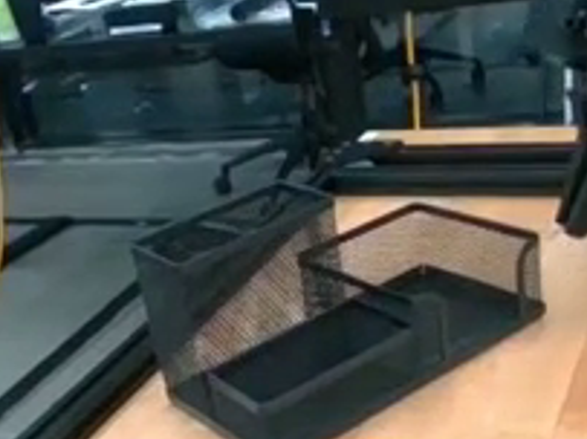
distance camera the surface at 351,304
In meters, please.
0.532
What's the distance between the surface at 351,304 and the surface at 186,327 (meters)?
0.101
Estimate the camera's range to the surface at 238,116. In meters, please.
3.906
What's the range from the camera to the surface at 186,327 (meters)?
0.483
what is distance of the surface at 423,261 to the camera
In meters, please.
0.617
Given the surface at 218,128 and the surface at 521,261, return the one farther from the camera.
surface at 218,128
